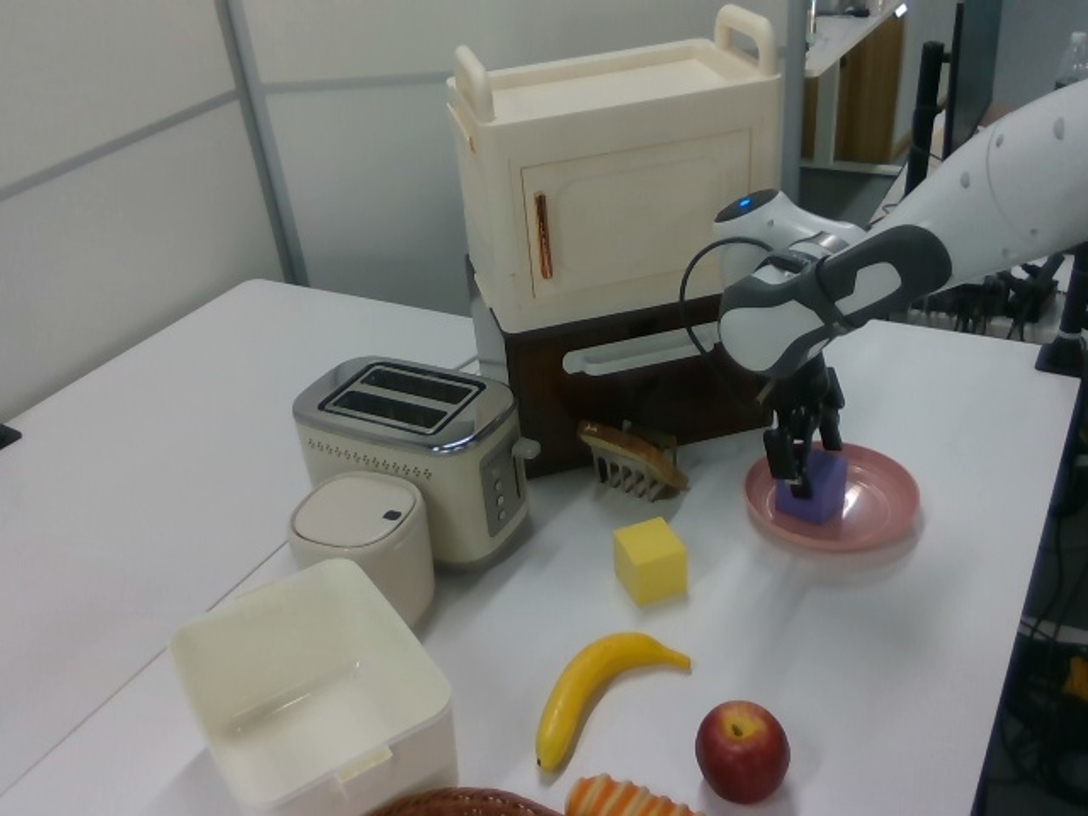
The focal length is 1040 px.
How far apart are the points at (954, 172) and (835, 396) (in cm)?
45.7
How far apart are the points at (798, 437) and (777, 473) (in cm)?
4.8
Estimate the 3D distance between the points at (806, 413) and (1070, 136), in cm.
49.6
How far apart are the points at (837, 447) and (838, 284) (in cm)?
41.6
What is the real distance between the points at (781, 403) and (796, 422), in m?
0.03
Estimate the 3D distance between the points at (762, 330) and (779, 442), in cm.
22.2
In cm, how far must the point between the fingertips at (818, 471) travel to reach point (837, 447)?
4.5
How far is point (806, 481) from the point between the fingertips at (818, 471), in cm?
5.6
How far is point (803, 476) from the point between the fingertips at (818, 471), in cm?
5.9
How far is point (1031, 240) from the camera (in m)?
0.76
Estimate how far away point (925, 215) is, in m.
0.79
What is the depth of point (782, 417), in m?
1.14
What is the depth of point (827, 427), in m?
1.22
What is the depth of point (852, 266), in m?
0.84
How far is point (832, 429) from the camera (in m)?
1.22
